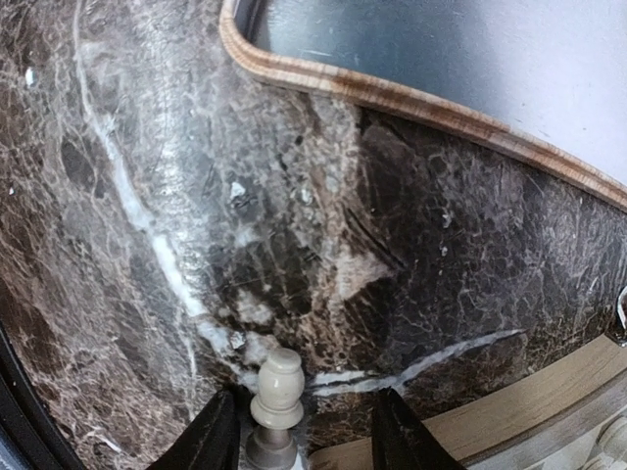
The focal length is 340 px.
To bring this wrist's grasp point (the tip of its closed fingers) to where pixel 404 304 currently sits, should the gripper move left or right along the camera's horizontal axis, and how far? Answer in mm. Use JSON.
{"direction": "right", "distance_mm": 27}

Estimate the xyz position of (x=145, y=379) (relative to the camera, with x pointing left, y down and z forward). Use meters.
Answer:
(0.050, 0.045, 0.091)

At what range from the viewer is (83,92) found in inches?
2.68

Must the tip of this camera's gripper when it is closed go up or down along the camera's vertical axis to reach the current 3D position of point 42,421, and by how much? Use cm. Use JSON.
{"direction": "down", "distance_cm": 2.7}

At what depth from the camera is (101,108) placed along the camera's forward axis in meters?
0.070

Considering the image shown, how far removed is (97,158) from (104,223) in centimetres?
1.7

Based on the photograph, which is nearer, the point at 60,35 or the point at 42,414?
the point at 60,35

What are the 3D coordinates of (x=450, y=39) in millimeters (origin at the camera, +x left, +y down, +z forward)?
(-36, -48, 68)

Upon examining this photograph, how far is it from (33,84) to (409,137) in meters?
0.102

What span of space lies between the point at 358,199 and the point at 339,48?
36 mm

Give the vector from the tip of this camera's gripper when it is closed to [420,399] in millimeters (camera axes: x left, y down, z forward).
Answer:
(-38, 2, 4)

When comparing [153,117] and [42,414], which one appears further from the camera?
[42,414]

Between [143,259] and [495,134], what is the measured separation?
0.296 feet

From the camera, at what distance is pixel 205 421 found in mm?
73

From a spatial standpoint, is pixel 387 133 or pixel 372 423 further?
pixel 372 423

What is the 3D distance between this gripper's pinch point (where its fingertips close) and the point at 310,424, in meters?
0.011

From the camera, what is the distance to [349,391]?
0.095m

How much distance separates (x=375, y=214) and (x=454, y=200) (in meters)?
0.021

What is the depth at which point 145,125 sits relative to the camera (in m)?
0.072

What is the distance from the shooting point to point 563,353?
0.323ft

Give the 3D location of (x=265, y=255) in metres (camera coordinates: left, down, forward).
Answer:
(0.009, 0.005, 0.082)

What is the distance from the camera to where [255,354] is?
0.294 ft

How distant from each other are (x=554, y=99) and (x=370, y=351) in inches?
3.58

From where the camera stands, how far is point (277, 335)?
0.290 ft

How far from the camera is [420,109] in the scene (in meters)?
0.062
